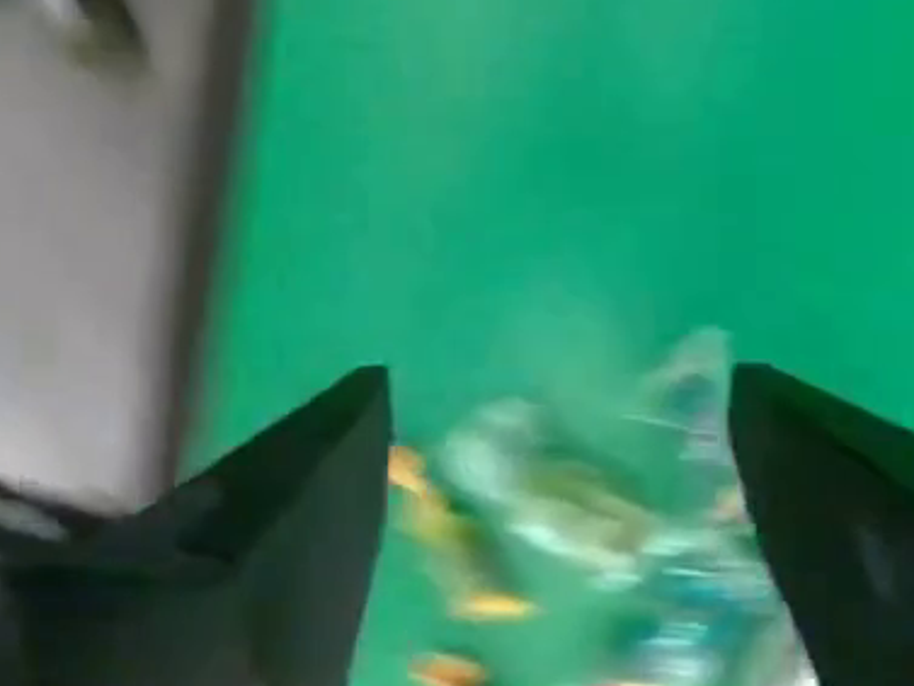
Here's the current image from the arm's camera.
Determine how far the end effector tips are from the candy at (595, 483). No need to be exact.

161 millimeters

